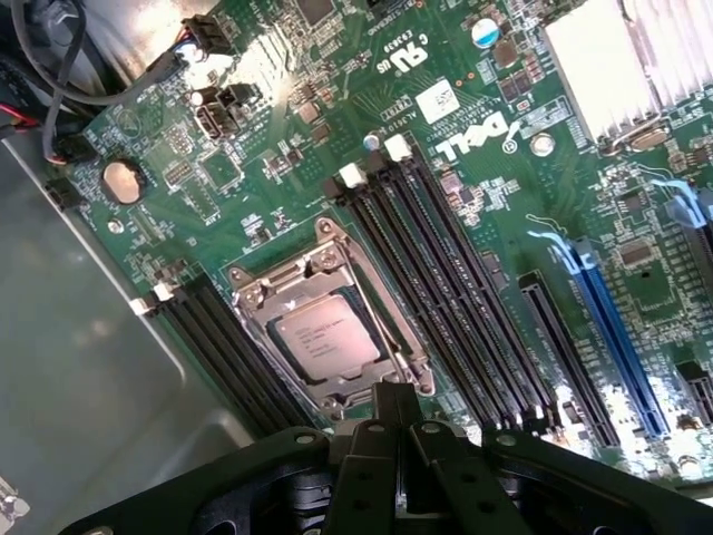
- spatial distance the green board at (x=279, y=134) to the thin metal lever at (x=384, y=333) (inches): 4
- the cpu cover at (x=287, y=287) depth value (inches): 8
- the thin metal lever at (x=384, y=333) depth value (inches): 8
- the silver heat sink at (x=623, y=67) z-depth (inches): 5
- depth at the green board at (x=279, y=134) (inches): 7
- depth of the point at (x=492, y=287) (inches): 7
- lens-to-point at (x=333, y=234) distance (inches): 8
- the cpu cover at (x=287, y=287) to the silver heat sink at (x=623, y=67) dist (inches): 6
